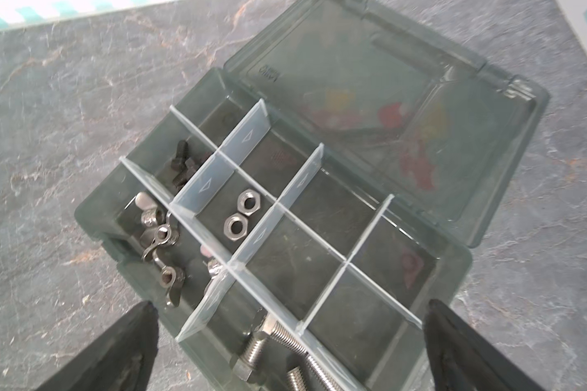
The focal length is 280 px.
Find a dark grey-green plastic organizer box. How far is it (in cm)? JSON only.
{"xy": [352, 117], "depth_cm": 31.5}
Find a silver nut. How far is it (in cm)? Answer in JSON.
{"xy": [249, 200], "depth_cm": 29.2}
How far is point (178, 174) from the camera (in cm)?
29.7
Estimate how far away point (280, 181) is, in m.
0.295
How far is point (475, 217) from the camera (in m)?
0.252
